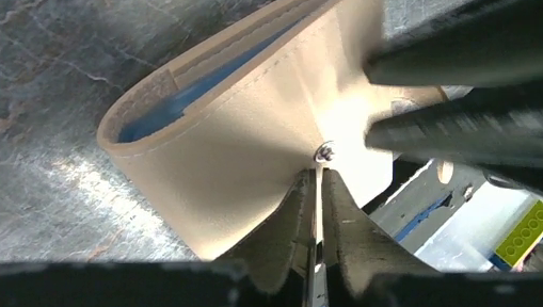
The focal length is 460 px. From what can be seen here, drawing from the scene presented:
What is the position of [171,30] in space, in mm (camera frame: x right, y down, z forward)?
(-22, -27, 103)

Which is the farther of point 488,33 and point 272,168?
point 272,168

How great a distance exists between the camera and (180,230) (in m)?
0.124

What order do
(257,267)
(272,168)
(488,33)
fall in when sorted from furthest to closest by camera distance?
1. (272,168)
2. (488,33)
3. (257,267)

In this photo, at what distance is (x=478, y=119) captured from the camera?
0.095 m

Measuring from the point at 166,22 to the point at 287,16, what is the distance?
0.030m

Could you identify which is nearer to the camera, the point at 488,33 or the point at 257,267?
the point at 257,267

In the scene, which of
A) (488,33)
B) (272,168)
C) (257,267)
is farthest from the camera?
(272,168)

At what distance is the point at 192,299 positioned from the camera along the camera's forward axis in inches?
1.31

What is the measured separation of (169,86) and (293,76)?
0.096 feet

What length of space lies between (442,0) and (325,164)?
3.01 inches

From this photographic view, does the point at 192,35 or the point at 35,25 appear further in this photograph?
the point at 192,35

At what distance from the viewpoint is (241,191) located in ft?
0.415

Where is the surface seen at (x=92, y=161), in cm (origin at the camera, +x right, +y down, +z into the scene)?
(-4.1, 0.2, 11.3)

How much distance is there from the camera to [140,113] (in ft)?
0.348

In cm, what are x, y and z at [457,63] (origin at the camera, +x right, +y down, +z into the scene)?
(4.6, -2.2, 10.9)

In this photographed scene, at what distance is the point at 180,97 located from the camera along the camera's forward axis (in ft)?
0.353

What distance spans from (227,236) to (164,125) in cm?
4.5

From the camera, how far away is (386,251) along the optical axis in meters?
0.082

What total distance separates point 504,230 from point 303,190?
53.2 centimetres

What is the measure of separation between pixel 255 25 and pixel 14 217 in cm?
7.0

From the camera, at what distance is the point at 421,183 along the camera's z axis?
266 mm

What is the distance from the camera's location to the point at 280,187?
13.6 cm
